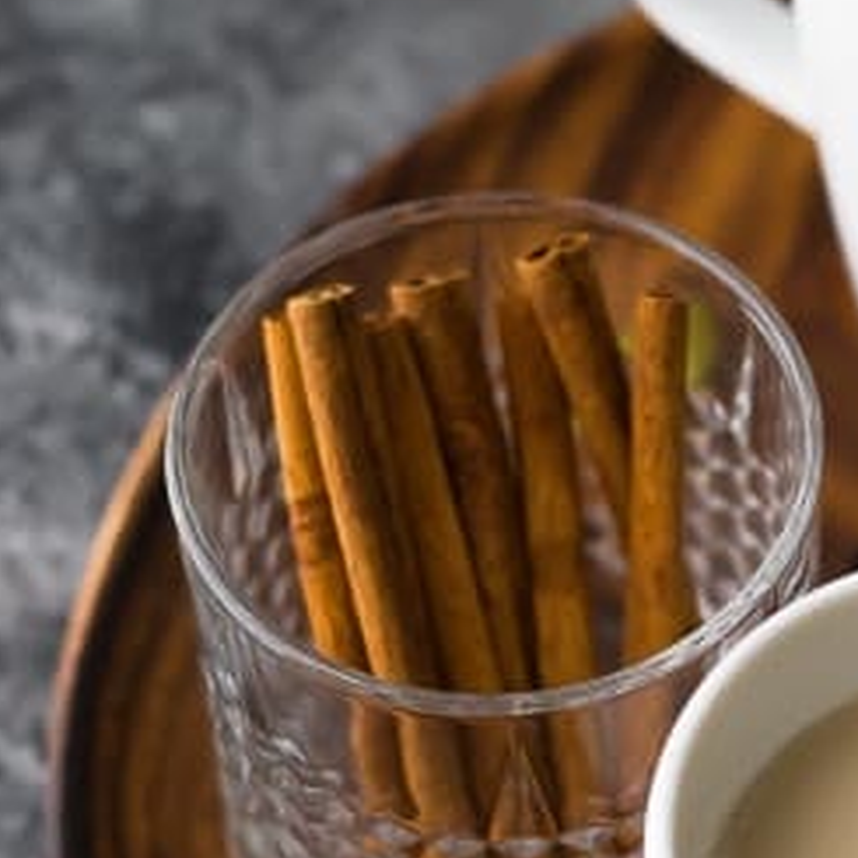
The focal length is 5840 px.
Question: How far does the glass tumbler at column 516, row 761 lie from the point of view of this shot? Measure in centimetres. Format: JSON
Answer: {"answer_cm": 75.1}

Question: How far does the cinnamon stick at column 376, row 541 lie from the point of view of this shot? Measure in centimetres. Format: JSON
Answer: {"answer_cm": 75.8}

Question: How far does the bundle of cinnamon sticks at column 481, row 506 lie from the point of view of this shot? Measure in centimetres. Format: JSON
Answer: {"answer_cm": 77.4}

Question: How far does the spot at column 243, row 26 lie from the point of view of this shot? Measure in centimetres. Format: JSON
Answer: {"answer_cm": 93.3}

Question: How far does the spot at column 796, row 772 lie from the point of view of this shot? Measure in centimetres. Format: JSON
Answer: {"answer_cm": 71.6}

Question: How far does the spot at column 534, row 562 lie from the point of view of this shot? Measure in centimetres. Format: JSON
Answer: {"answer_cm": 78.0}

